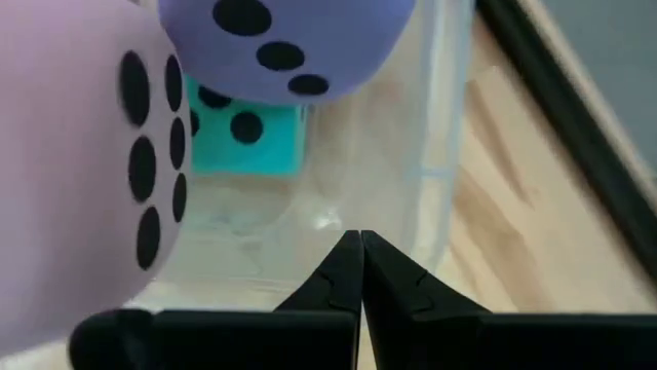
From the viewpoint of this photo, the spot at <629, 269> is 9.8 in away.
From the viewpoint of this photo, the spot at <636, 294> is 9.9 in away.
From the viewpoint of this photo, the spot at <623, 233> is 9.8 in away.
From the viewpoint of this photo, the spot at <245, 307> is 10.0 in away.
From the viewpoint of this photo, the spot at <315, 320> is 1.4 in away.
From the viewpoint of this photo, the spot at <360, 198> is 10.0 in away.
